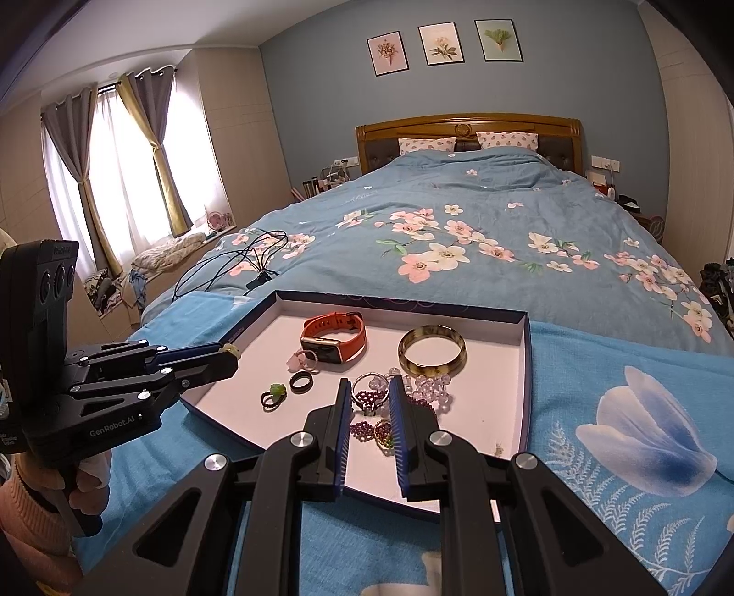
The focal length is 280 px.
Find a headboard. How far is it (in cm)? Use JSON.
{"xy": [559, 135], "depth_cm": 130.6}
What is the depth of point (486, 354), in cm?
24.0
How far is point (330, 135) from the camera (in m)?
2.21
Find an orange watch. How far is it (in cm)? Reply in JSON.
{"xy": [330, 350], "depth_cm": 25.7}
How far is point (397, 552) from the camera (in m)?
0.12
